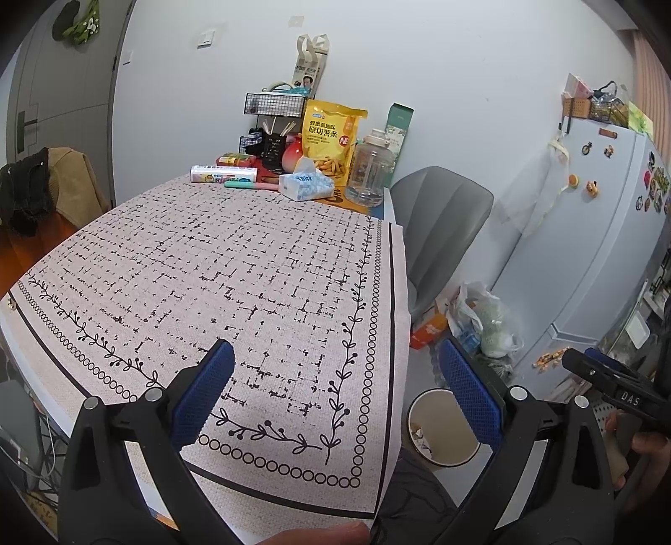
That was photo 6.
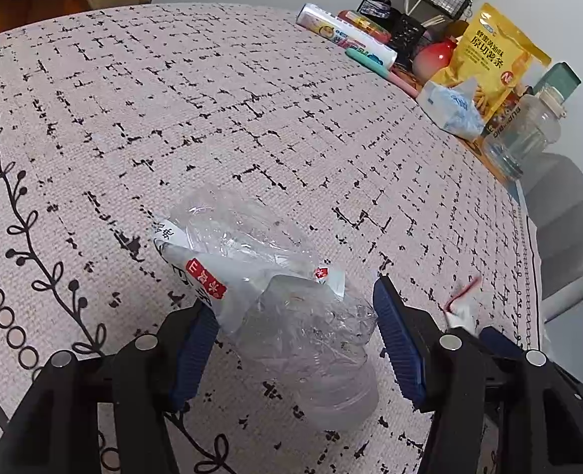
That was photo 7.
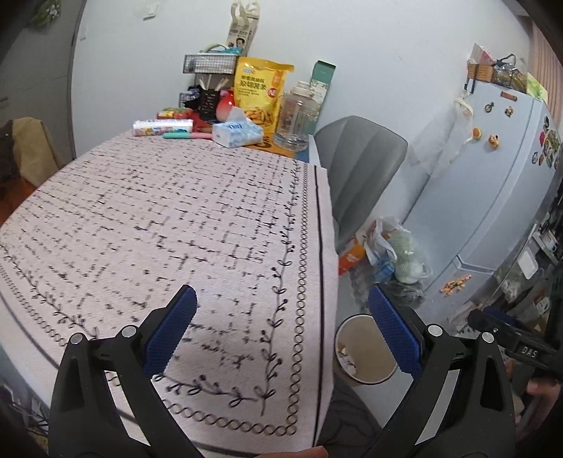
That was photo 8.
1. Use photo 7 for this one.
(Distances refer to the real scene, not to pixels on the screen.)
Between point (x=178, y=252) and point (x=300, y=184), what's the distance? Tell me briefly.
Somewhere around 143 mm.
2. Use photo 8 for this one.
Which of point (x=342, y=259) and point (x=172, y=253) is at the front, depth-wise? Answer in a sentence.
That's point (x=172, y=253).
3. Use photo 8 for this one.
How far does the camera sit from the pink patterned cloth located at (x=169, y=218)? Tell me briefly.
Estimated at 312 mm.
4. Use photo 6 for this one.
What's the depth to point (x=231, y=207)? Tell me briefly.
Roughly 555 mm.
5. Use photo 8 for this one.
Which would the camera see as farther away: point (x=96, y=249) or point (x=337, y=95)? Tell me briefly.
Point (x=337, y=95), I'd say.
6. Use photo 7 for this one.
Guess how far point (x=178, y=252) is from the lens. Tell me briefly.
Roughly 96 mm from the viewpoint.
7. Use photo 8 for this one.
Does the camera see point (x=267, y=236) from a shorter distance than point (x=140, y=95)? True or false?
True.
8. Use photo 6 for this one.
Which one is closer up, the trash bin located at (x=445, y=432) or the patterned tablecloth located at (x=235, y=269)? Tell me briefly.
Going with the patterned tablecloth.
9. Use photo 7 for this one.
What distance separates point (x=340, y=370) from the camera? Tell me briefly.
Roughly 112 mm from the viewpoint.
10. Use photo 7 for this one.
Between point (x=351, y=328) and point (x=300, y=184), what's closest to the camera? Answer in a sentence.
I'd say point (x=351, y=328).
